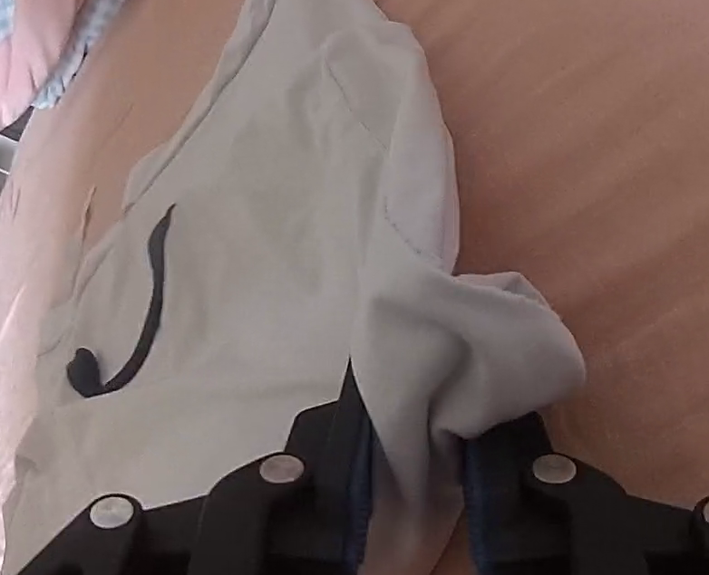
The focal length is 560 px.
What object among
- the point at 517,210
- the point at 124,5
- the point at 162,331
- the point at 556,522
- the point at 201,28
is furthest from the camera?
the point at 124,5

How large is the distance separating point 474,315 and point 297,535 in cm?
4.4

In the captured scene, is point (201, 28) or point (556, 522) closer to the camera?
point (556, 522)

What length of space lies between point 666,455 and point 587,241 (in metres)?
0.046

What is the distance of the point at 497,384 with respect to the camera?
0.089 meters

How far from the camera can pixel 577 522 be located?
6.6cm

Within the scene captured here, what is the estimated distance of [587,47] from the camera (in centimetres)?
11.5

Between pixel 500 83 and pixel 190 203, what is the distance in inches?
6.23

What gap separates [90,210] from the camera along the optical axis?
0.414 meters

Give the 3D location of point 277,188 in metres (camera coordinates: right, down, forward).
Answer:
(-0.027, -0.034, 0.192)

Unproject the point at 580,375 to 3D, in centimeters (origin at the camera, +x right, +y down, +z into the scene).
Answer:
(3.7, 1.6, 8.8)

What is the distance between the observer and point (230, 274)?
20.2 cm

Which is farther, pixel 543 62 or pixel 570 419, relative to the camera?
pixel 543 62

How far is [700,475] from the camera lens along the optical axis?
0.078m

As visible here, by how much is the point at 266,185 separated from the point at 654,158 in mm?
138

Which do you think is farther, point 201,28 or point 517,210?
point 201,28

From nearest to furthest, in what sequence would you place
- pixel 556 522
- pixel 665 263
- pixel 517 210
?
pixel 556 522
pixel 665 263
pixel 517 210

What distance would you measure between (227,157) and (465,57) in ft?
0.392

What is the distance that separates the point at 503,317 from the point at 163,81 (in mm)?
348

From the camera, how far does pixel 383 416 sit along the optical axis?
9.3cm

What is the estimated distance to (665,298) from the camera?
0.091m

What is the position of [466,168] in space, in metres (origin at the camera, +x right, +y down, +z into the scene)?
(0.028, -0.029, 0.135)

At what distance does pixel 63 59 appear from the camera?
699 millimetres
